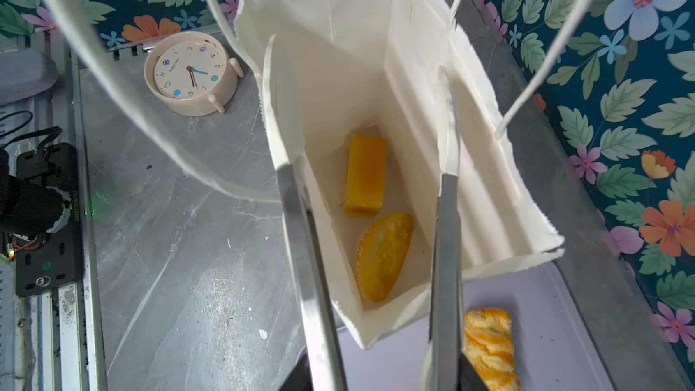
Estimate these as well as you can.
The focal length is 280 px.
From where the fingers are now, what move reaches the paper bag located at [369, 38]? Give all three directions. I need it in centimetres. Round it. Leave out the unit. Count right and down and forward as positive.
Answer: (-1, -10, +23)
